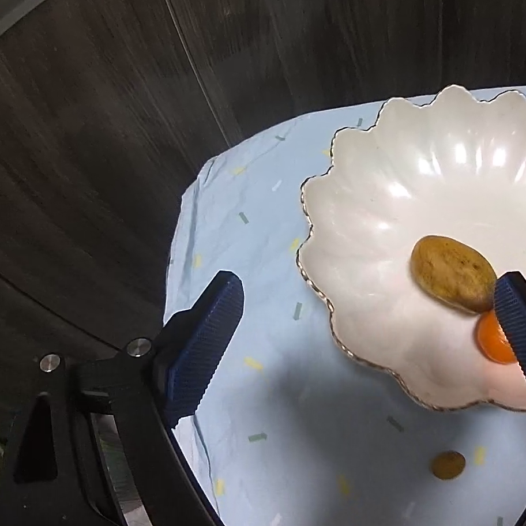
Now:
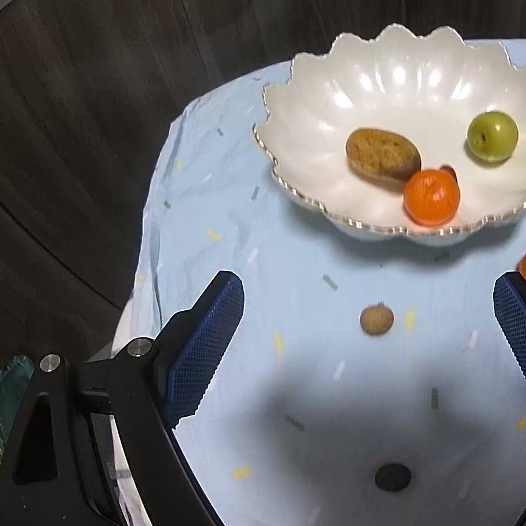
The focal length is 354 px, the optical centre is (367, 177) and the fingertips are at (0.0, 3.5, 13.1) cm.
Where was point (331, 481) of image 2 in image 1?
out of view
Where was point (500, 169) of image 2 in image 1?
out of view
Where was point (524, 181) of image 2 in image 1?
out of view
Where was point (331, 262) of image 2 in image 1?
[396, 402]
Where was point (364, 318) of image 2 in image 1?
[435, 467]
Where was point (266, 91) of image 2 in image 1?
[305, 191]
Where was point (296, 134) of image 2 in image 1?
[344, 241]
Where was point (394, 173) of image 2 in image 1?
[473, 305]
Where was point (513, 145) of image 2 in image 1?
out of view
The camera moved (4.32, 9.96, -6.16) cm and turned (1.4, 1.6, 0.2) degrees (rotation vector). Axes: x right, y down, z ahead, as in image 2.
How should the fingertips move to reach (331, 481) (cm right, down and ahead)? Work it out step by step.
Same point in image 1: out of view, so can't triangulate
Depth ≈ 16.1 cm
Right of the camera ≈ -2.2 cm
Down from the camera ≈ 19.2 cm
Offset = (right, down, depth) - fingertips = (-2.2, 19.2, 16.1) - (0.0, 3.5, 13.1) = (-2.2, 15.7, 3.0) cm
Would closing now pinch that exact spot? no
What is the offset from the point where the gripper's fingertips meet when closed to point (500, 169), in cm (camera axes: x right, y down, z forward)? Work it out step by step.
Same point in image 1: out of view, so can't triangulate
Depth ≈ 31.3 cm
Right of the camera ≈ 12.4 cm
Down from the camera ≈ -0.7 cm
Offset = (right, down, depth) - fingertips = (12.4, -0.7, 31.3) - (0.0, 3.5, 13.1) = (12.4, -4.2, 18.2) cm
Would closing now pinch that exact spot? no
